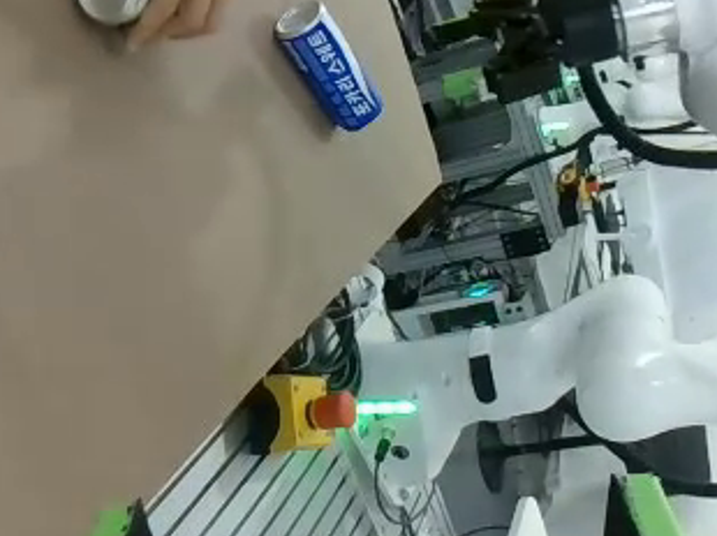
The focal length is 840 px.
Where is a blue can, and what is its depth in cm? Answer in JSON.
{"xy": [308, 33], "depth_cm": 74.1}
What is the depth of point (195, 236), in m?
0.593
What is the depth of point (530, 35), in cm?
70.5
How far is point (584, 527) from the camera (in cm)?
366.0
